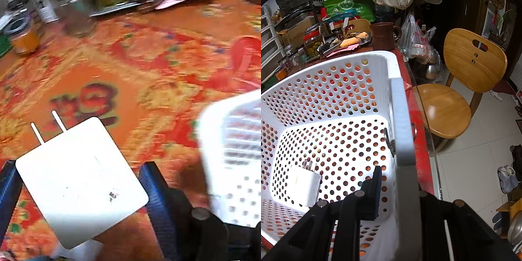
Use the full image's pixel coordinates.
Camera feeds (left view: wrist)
Looking through the camera, point <142, 215> is about 11 in away.
The distance from the camera to point <5, 39> exceeds that to the desk @ <167, 58> by 5 in.
Measured point to point, the desk @ <167, 58> and point <5, 39> are 16 in apart.
The depth of point <252, 202> minus the depth of point <169, 233> comes out to 6 in.
In this image, the depth of point <94, 48> is roughly 18 in.
From the viewpoint, point <138, 143> is farther than point <175, 234> by approximately 10 in.
Going straight from point <169, 233> to point <94, 48> covers 17 in.
